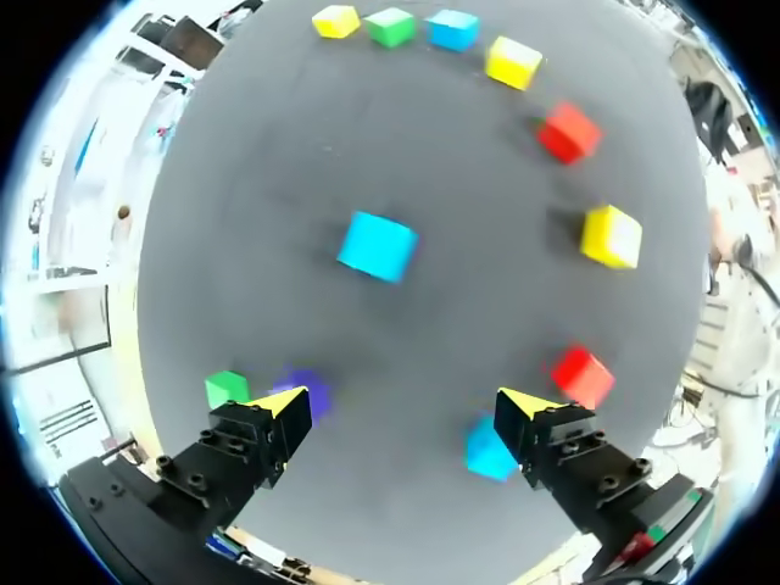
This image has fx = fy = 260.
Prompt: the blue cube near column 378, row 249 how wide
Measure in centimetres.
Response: A gripper closing on the blue cube near column 378, row 249 needs an opening of about 3.7 centimeters.

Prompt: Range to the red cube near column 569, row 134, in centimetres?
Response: From where the picture was taken, the red cube near column 569, row 134 is about 11.0 centimeters away.

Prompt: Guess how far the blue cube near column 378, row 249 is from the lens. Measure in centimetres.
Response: The blue cube near column 378, row 249 sits 13.4 centimeters from the camera.

